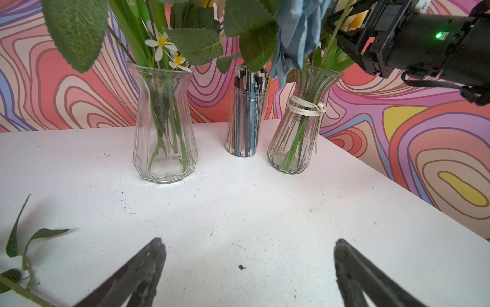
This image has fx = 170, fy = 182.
Tell me the sideways offset of the vase at [293, 142] relative to the end effector.
[A] right by 10.4 cm [B] left by 10.4 cm
Answer: [A]
find the forward offset of the vase at [293, 142] from the fingertips along the gripper's pointing direction
[A] 15.6 cm [B] 27.7 cm [C] 49.3 cm
Answer: [B]
lateral/vertical alignment correction for the pencil cup at [249, 103]
(in centimetres)
Answer: right by 0.7 cm and up by 0.6 cm
